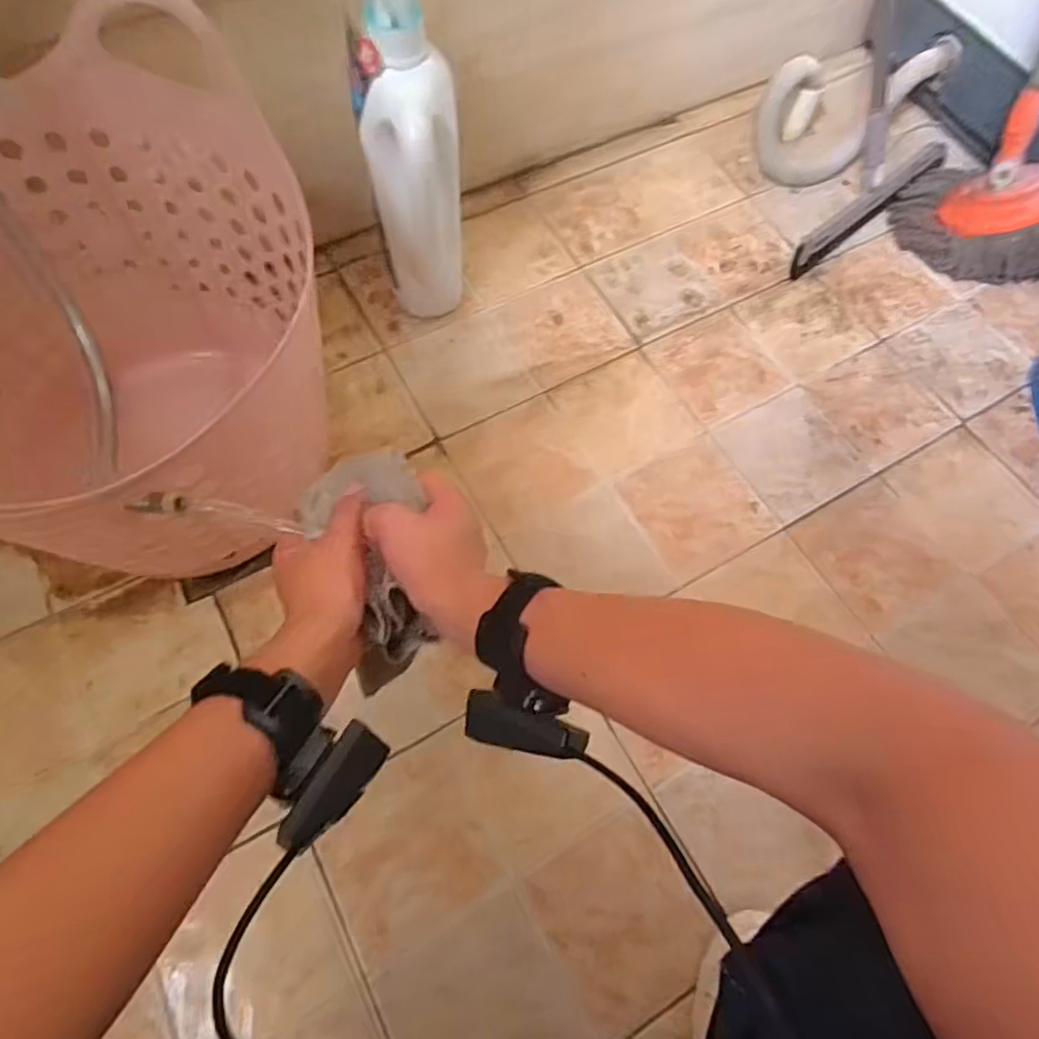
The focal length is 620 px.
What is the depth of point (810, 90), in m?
0.898
